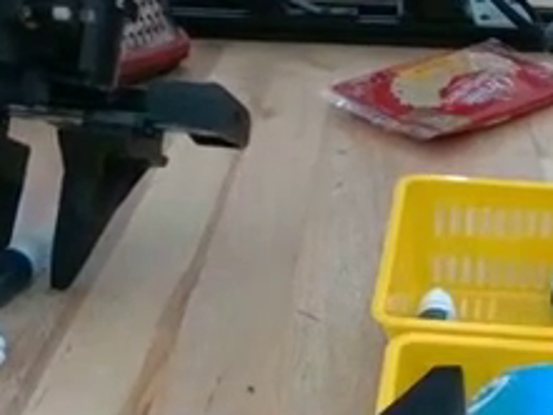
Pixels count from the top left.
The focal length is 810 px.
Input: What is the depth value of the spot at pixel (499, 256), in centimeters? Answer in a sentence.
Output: The camera sees the spot at pixel (499, 256) at a depth of 36.1 cm.
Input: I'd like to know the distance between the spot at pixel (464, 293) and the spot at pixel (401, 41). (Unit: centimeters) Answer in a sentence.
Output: The vector from the spot at pixel (464, 293) to the spot at pixel (401, 41) has a length of 36.0 cm.
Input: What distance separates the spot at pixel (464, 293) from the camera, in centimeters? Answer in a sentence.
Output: The camera is separated from the spot at pixel (464, 293) by 36.9 cm.
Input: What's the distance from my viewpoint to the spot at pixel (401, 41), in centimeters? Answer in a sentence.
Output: From where the picture was taken, the spot at pixel (401, 41) is about 68.2 cm away.
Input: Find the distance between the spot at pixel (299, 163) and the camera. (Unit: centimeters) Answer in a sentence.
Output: The camera is separated from the spot at pixel (299, 163) by 50.7 cm.
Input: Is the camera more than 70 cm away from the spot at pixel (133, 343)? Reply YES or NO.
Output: NO.
